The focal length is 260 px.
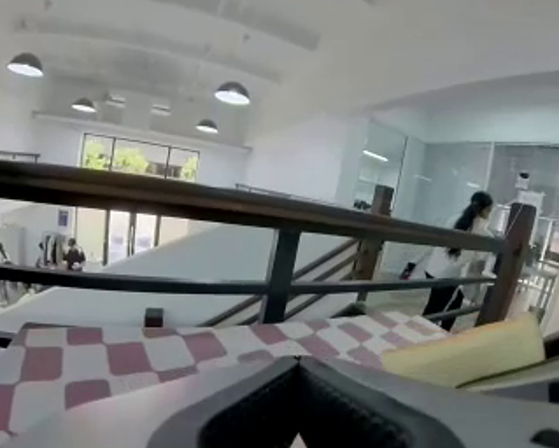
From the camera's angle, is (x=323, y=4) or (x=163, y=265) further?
(x=323, y=4)

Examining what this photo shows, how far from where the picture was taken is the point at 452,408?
0.185 ft

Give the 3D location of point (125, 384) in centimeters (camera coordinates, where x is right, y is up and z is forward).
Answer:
(-21.8, -22.1, 30.7)

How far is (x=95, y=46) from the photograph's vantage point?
3.81 meters

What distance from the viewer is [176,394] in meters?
0.07

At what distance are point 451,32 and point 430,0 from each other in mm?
527

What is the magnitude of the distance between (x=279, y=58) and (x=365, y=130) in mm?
2162

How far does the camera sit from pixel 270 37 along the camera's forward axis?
3.56 meters

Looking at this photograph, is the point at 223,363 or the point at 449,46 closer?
the point at 223,363

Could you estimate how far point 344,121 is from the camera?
319.2 centimetres

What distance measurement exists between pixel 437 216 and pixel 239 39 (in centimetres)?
415.4

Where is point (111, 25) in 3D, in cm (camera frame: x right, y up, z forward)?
(-281.8, 329.8, 340.8)

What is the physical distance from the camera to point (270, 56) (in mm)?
4095

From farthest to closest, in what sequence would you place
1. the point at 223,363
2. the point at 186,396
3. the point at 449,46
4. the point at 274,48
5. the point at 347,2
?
the point at 274,48, the point at 347,2, the point at 449,46, the point at 223,363, the point at 186,396

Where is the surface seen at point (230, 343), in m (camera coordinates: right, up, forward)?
(-0.093, -0.223, 0.462)

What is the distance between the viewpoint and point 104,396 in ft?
0.90

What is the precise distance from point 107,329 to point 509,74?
8.003 ft

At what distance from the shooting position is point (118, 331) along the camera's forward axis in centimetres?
41.9

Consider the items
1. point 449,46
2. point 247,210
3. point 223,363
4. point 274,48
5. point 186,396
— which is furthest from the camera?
point 274,48

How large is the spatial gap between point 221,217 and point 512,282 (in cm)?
167.7

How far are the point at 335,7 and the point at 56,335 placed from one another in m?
4.01

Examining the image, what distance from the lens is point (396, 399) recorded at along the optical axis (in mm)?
66

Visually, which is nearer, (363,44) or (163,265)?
(163,265)
